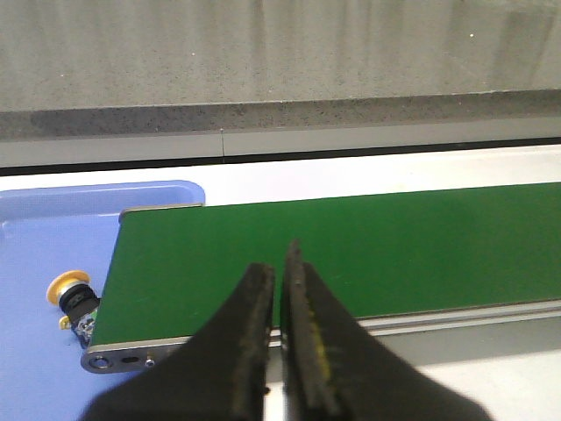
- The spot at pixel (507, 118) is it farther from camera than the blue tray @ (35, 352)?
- yes
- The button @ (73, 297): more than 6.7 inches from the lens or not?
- yes
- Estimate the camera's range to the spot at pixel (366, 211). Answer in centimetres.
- 43.0 centimetres
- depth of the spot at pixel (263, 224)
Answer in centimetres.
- 41.2 centimetres
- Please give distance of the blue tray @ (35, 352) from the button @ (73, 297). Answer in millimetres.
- 52 millimetres
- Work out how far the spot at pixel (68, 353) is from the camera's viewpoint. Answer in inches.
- 14.5 inches
